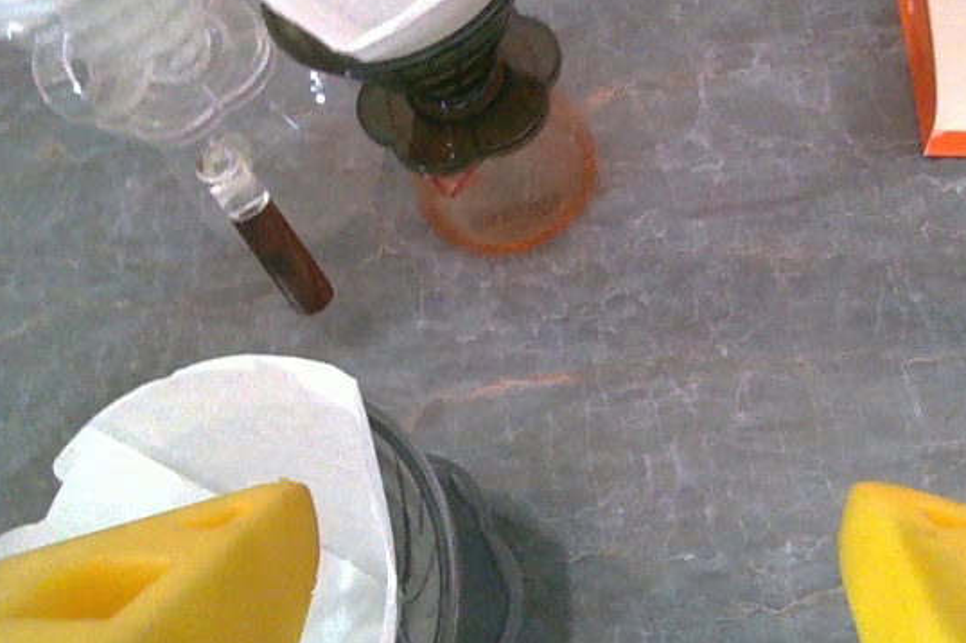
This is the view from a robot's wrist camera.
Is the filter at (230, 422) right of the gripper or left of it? The filter at (230, 422)? left.
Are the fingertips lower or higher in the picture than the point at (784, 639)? In the picture, the fingertips appear higher than the point at (784, 639).
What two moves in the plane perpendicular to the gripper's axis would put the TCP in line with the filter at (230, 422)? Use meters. Go 0.087 m left and 0.042 m down.
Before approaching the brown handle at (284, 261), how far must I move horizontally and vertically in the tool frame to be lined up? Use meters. Shift 0.139 m left and 0.077 m down.
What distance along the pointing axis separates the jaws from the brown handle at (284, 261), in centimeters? 22.8 cm from the fingertips.
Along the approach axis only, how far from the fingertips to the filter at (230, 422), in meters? Around 0.069 m to go.
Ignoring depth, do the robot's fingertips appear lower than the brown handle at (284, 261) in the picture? Yes.
